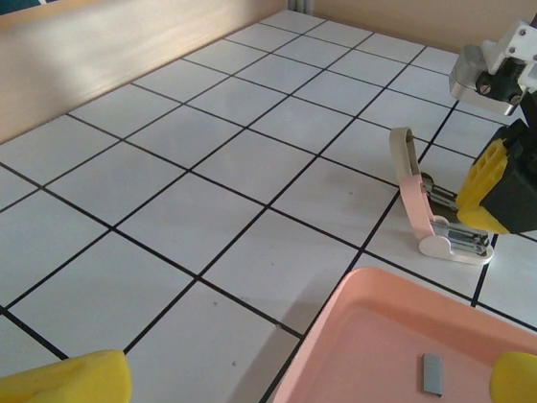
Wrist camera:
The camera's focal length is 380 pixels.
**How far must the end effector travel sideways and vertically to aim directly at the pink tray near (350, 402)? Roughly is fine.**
27 millimetres right and 135 millimetres down.

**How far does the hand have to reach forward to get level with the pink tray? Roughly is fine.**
101 millimetres.

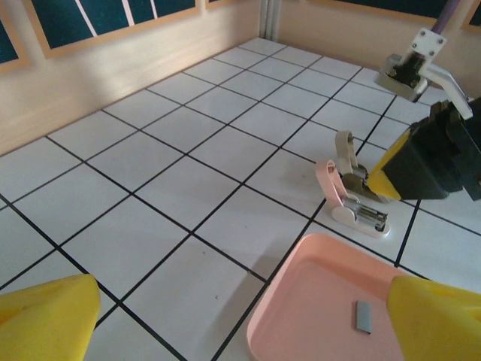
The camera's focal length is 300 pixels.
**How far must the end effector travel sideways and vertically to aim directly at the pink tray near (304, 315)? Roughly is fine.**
58 millimetres right and 156 millimetres down.

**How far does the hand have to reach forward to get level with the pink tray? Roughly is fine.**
119 millimetres.

